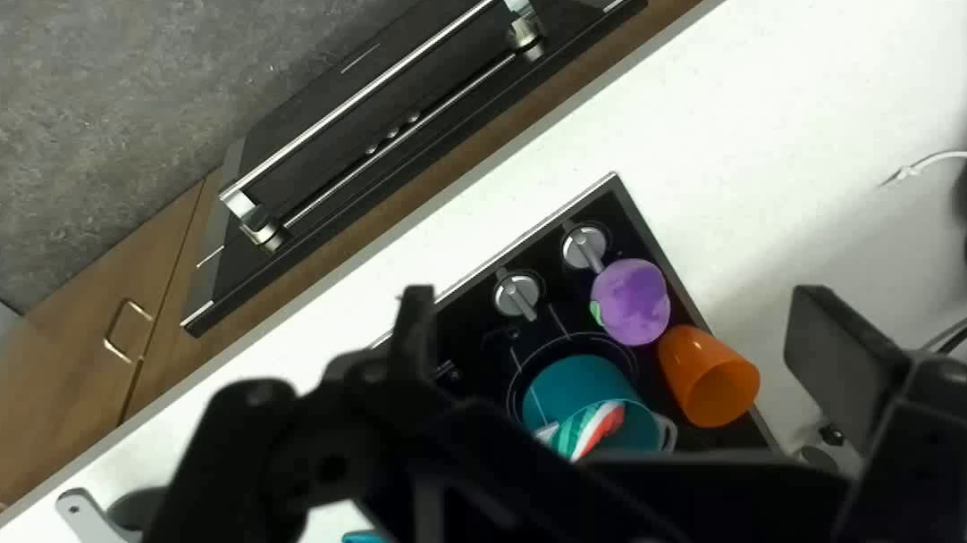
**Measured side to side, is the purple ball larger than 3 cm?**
Yes.

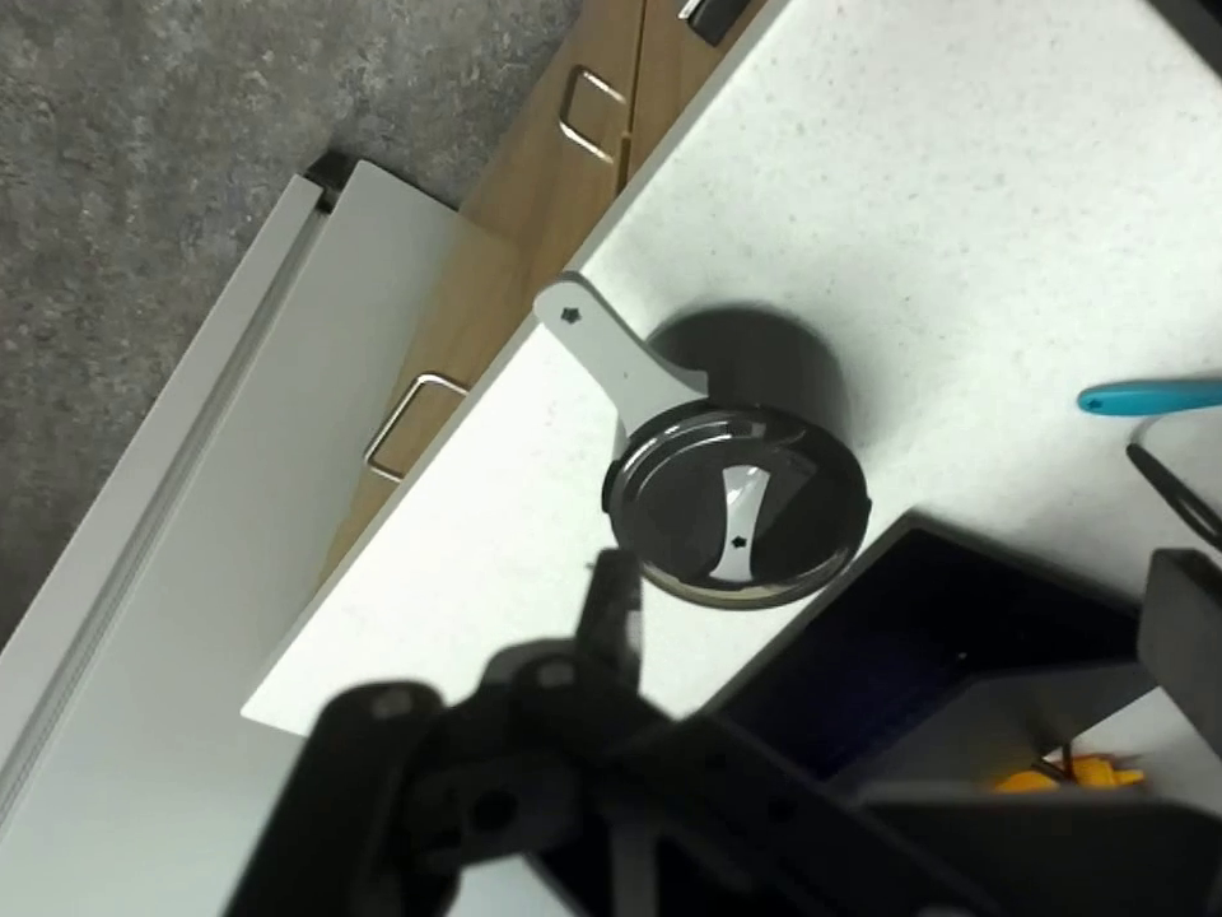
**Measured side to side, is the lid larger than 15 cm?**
No.

